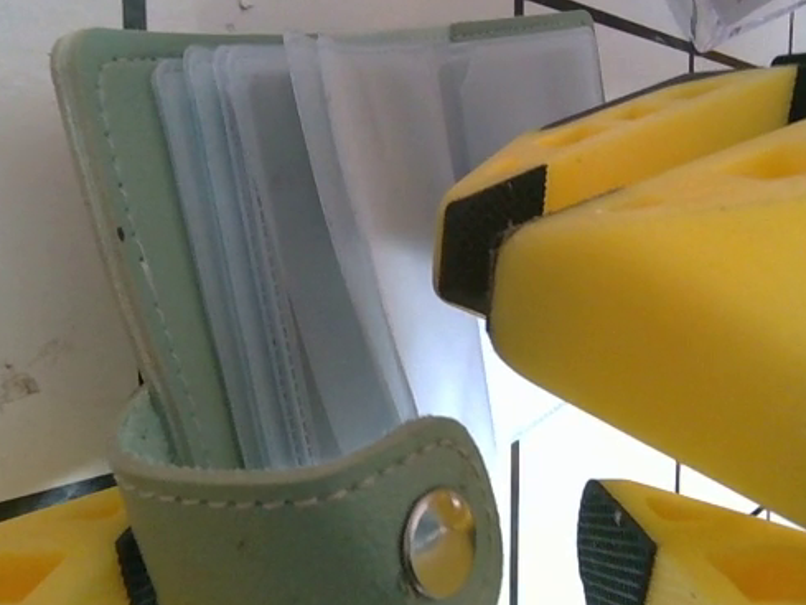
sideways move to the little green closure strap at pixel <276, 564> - Left 0.010 meters.
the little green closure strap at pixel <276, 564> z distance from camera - 0.059 meters.
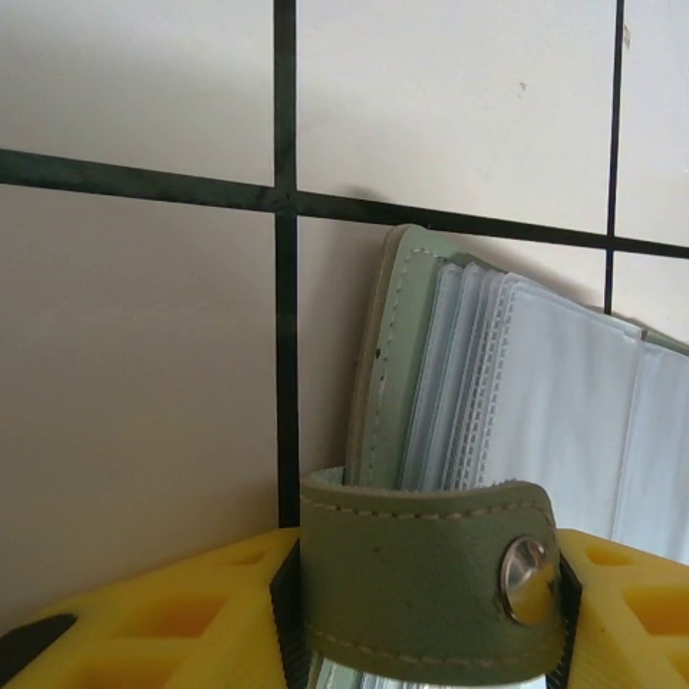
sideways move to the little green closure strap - Left 0.003 meters.
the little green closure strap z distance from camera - 0.070 meters.
